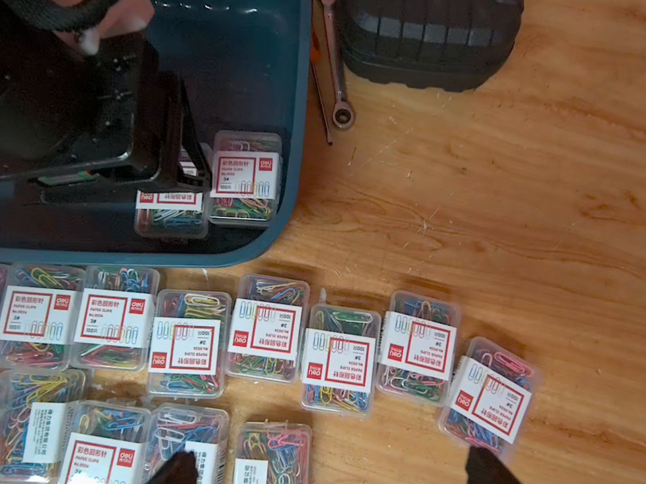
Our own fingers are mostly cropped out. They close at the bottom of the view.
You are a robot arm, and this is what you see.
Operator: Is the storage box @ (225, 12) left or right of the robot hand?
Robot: Left.
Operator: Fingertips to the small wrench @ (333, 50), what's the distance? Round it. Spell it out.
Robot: Thirty-three centimetres.
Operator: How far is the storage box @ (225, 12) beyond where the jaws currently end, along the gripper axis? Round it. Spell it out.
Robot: Thirty-three centimetres.
